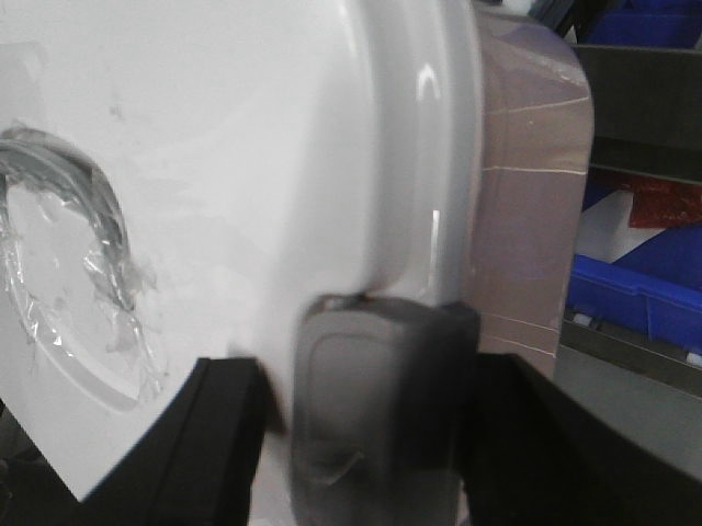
### Estimate depth: the spot at pixel [383, 221]. Answer in metres.
0.089 meters

### Estimate depth: the bin at [197, 132]. Answer in metres.
0.111 meters

### Estimate depth: the grey latch at [373, 384]. Answer in metres.
0.085 meters

### Estimate depth: the spot at pixel [49, 195]. Answer in metres.
0.152 meters

### Estimate depth: the spot at pixel [279, 140]. Answer in metres.
0.099 meters

### Estimate depth: the spot at pixel [128, 232]. Answer in metres.
0.139 meters

